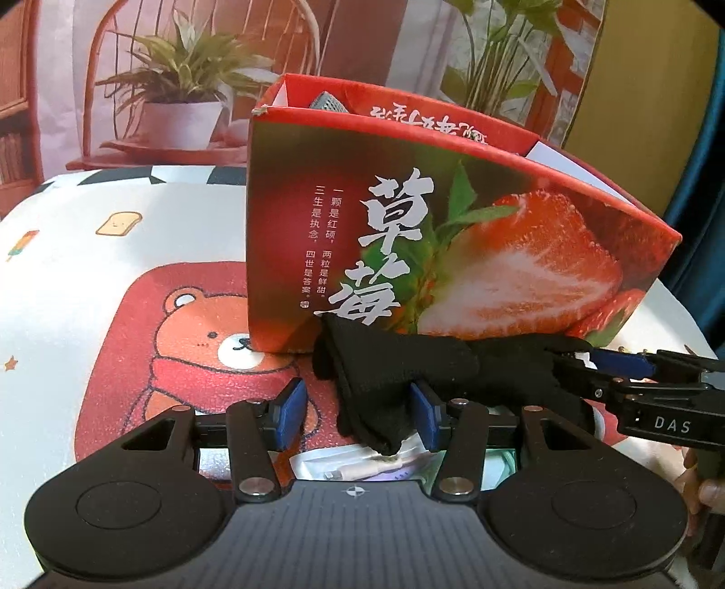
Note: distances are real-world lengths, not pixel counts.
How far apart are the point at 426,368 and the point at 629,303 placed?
0.20 metres

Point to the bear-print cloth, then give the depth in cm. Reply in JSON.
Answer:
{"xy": [135, 317], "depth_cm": 18.1}

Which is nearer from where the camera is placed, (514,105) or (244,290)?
(244,290)

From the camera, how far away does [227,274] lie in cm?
22.8

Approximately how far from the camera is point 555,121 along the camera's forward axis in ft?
1.67

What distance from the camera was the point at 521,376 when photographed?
6.58 inches

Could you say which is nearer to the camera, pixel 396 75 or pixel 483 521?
pixel 483 521

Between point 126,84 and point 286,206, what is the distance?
21.27 inches

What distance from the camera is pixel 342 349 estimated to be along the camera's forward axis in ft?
0.48

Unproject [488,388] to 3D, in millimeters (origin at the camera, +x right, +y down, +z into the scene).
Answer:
(71, 45, 162)

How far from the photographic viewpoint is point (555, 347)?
0.20 m

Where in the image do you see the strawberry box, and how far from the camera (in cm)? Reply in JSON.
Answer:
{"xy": [452, 235], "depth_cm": 14.4}

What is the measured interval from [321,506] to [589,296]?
0.22 m

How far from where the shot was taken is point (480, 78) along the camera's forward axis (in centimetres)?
45.9

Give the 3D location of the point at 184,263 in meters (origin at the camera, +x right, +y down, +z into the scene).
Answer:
(-0.126, -0.029, 0.228)

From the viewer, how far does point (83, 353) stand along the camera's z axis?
152 millimetres

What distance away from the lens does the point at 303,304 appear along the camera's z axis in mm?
160

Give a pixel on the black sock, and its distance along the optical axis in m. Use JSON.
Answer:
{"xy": [399, 367], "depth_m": 0.144}

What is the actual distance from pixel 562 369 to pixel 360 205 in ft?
0.52

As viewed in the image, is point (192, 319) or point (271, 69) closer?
point (192, 319)
